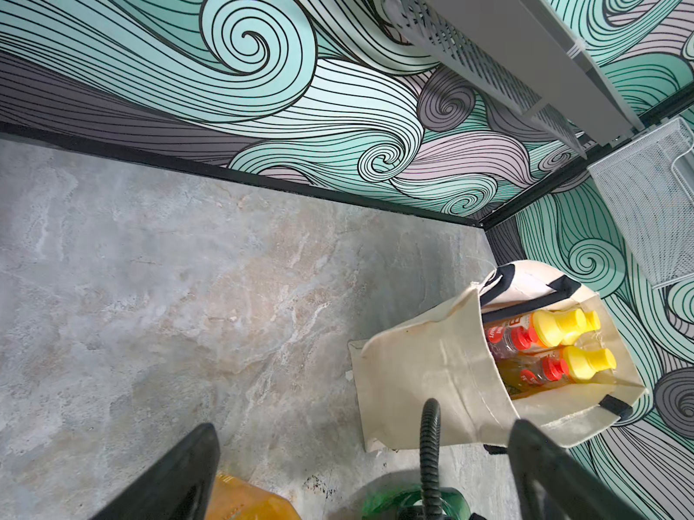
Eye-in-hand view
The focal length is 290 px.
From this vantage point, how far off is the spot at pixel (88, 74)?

About 13.8 in

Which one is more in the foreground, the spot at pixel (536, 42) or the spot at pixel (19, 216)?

The spot at pixel (536, 42)

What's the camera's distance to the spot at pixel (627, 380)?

About 15.8 in

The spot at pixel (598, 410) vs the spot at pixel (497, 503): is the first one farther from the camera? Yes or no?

No

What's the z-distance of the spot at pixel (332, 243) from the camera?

About 21.2 in

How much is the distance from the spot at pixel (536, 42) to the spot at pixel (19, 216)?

About 21.0 in

